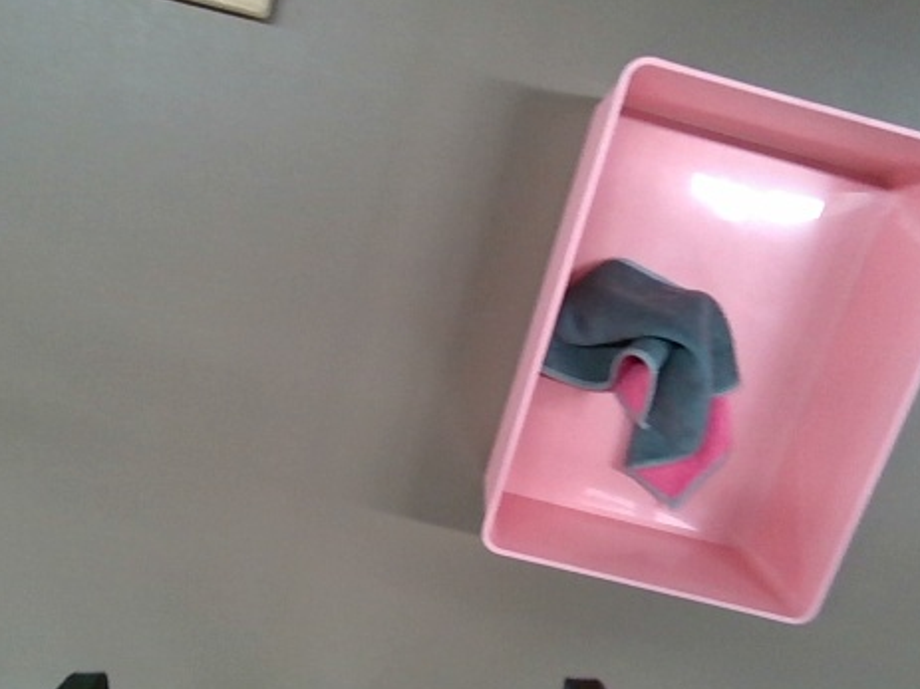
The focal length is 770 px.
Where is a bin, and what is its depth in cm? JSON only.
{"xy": [648, 568], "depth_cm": 54.7}
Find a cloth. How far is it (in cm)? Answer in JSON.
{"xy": [648, 374], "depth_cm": 51.8}
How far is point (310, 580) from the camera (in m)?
0.638
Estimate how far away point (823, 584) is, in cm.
51.7
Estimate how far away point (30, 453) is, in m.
0.613
